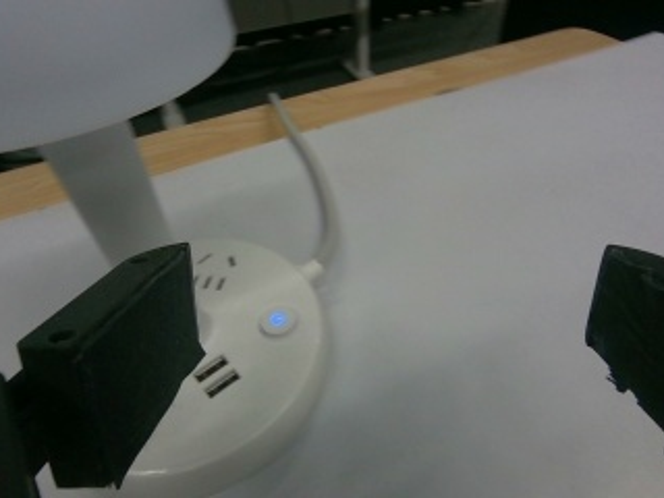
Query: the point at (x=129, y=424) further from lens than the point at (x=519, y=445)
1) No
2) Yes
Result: 1)
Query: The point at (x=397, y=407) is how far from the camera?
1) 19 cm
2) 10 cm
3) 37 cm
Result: 1)
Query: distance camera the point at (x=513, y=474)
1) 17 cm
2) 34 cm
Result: 1)
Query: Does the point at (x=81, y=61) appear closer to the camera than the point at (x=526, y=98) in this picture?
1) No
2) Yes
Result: 2)
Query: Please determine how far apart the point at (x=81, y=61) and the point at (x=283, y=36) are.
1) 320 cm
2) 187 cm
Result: 2)
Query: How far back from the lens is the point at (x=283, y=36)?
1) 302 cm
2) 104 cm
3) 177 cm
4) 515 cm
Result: 3)
